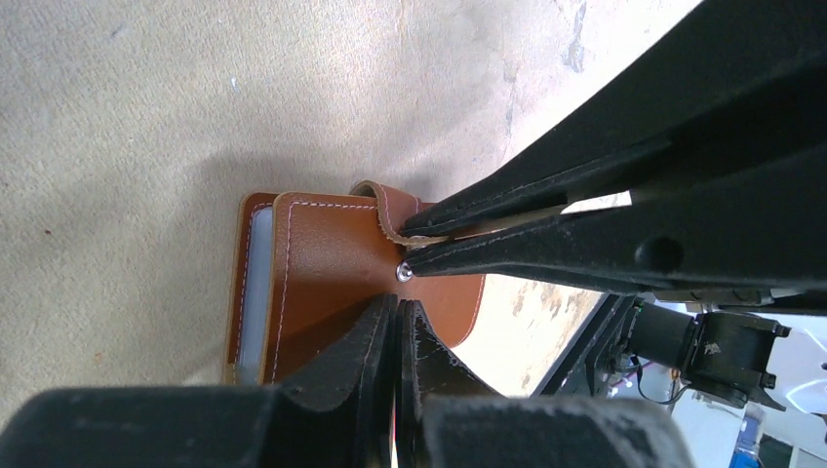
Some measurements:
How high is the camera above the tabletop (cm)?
12.9
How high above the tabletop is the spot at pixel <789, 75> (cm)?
12.3
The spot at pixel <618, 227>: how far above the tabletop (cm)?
10.1
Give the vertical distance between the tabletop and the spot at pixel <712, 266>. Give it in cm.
12.0
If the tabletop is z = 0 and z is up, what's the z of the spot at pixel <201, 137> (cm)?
0.0
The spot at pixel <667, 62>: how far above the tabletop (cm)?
10.4
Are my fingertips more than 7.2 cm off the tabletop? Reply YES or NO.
NO.
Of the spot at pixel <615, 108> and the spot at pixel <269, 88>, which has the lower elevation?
spot at pixel <269, 88>
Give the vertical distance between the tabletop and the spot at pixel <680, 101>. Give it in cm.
10.8
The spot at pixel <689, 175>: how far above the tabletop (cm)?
11.0
